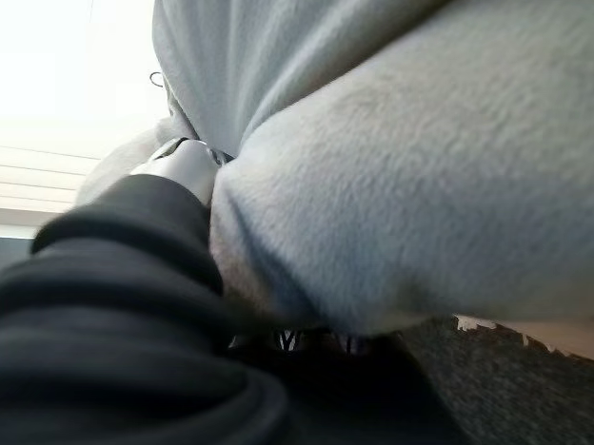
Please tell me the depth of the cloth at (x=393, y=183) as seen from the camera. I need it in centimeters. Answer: 5.4 centimeters
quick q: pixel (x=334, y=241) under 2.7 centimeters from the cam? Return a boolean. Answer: false
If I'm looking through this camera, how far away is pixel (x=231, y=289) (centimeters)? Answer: 7.2 centimeters
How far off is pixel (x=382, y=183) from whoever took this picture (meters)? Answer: 0.055 meters
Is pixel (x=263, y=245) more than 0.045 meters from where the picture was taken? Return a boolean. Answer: true
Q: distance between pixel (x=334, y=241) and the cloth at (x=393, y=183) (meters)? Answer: 0.016 meters
